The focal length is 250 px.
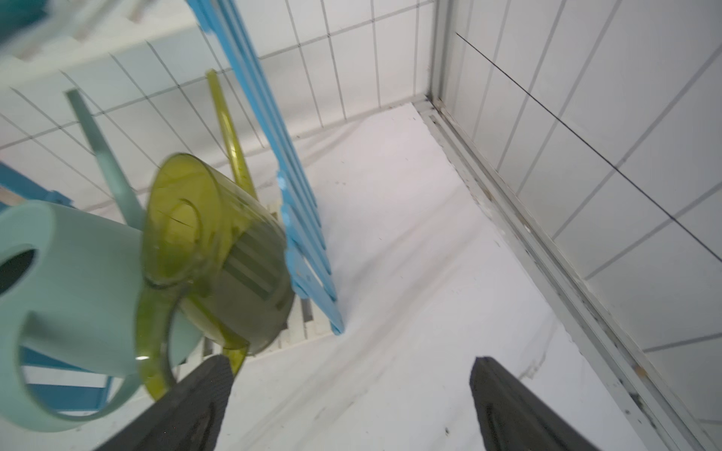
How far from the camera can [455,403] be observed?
0.816 ft

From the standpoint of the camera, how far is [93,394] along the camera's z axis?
28.6 centimetres

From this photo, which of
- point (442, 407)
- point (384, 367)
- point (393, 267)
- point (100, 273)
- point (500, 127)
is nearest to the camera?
point (100, 273)

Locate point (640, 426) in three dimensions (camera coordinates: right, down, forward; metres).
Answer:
(0.261, 0.170, 0.229)

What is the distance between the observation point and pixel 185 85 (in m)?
0.427

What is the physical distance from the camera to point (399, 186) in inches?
15.90

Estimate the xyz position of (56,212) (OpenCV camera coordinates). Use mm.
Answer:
(-244, -10, 208)

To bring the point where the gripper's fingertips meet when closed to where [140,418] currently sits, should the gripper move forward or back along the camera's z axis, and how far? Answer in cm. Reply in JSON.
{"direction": "back", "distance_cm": 3.3}

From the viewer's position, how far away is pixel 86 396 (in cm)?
28.0

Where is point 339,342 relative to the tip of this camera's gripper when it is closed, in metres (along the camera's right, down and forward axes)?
(-0.017, 0.077, 0.202)

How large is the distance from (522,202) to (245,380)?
0.451 m

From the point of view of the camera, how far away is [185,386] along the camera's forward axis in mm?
72

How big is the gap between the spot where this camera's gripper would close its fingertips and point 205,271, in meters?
0.158

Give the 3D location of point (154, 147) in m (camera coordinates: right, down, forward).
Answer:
(-0.388, -0.142, 0.494)

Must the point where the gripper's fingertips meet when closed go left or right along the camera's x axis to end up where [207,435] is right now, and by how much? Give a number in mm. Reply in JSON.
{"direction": "left", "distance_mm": 46}

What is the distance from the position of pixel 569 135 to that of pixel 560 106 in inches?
1.26

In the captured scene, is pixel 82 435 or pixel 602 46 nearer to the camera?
pixel 602 46

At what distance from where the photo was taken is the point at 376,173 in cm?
42.9

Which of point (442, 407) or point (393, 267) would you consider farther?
point (393, 267)

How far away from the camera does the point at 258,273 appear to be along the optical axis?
25.3cm

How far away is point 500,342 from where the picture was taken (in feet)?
0.880

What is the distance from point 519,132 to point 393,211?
8.10 inches

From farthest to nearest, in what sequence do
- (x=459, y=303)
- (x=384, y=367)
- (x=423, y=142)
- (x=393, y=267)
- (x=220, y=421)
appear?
(x=423, y=142) → (x=393, y=267) → (x=459, y=303) → (x=384, y=367) → (x=220, y=421)

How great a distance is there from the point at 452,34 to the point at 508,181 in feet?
0.841

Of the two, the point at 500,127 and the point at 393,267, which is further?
the point at 500,127

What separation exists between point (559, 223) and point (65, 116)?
0.792 metres

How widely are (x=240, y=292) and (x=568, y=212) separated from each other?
1.288ft
